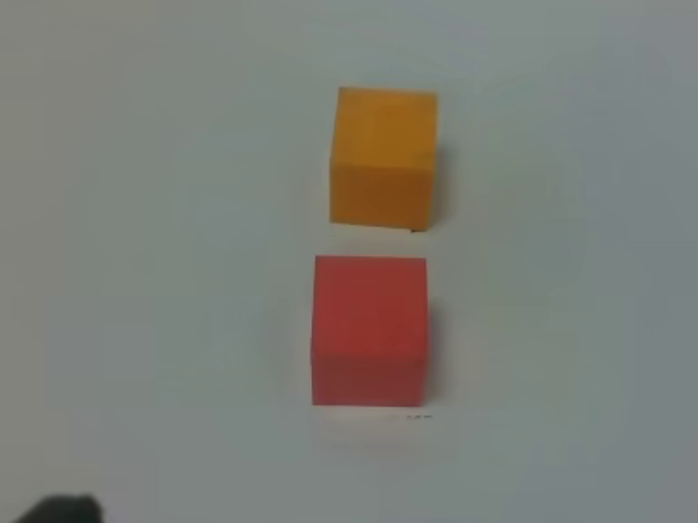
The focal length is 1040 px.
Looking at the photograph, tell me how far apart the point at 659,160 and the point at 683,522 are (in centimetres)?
17.2

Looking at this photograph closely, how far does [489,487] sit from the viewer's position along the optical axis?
363mm

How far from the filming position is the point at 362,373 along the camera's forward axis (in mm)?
364

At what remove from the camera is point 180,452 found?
0.371 metres

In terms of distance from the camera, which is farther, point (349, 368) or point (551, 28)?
point (551, 28)

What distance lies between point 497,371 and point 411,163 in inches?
3.40

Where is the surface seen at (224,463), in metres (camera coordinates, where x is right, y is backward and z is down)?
(-0.044, -0.369, 0.071)

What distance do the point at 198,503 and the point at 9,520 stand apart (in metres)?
0.063

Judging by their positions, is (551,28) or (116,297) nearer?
(116,297)

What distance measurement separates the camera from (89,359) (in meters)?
0.395

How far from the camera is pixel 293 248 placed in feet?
1.407

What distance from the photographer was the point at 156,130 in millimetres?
468

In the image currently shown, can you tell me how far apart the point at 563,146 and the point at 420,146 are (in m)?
0.090

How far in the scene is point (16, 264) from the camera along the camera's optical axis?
42.2 centimetres

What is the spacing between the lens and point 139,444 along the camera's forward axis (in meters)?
0.374

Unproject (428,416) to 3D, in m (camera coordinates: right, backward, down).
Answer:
(0.029, -0.381, 0.057)

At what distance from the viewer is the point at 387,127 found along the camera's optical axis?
1.356ft

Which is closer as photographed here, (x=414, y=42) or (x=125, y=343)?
(x=125, y=343)

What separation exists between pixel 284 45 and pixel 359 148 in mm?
119

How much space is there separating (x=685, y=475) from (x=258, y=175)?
0.696 feet

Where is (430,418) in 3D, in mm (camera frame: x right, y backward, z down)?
(30, -381, 57)
